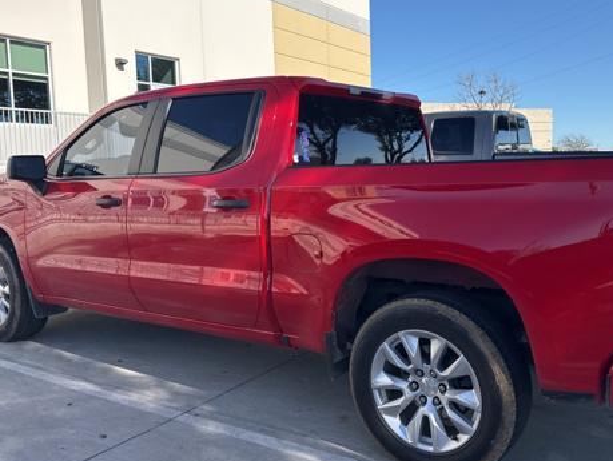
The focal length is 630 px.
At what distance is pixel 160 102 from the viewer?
4222 millimetres

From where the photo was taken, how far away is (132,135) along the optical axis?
432 centimetres

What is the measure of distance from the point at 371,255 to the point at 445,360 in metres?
0.60

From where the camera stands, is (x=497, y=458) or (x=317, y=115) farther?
(x=317, y=115)

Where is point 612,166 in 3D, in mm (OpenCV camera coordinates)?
(1191, -250, 2384)

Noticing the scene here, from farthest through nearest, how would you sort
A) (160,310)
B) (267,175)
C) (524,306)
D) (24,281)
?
(24,281), (160,310), (267,175), (524,306)

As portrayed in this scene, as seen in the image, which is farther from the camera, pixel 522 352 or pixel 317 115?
pixel 317 115

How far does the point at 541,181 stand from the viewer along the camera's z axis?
252 centimetres

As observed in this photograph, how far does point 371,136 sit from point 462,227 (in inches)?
60.7

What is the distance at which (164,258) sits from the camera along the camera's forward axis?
4.00 metres

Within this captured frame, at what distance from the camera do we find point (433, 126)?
31.4 ft

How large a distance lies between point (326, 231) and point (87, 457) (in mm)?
1714

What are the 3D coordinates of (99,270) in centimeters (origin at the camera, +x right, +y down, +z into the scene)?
(-141, 27, 444)

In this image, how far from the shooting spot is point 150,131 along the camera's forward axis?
4.20 m

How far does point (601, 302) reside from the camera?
2.43m

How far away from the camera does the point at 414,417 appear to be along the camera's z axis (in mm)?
3033

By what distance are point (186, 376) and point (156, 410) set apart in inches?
23.8

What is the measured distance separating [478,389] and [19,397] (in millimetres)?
3046

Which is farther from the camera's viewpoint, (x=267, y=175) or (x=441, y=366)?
(x=267, y=175)

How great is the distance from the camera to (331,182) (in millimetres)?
3173

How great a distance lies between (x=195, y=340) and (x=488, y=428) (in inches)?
124

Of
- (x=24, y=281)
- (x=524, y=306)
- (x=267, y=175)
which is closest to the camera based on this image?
(x=524, y=306)

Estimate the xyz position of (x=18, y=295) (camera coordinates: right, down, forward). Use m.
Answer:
(-2.30, 0.52, 5.24)
